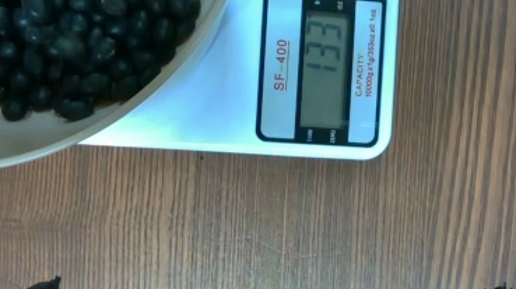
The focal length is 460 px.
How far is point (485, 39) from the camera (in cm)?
22.1
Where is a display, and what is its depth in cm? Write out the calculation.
Position in the image: (322, 112)
Opposite edges: (322, 127), (327, 12)
Apparent size = sqrt((327 - 322)^2 + (127 - 12)^2) = 115 px
True size ≈ 5.1 cm
Depth = focal length * true size / apparent size = 460 * 5.1 / 115 = 20.4 cm
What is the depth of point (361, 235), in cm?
22.3
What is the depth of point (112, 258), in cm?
21.9
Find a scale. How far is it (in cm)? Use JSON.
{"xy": [284, 94], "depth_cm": 19.9}
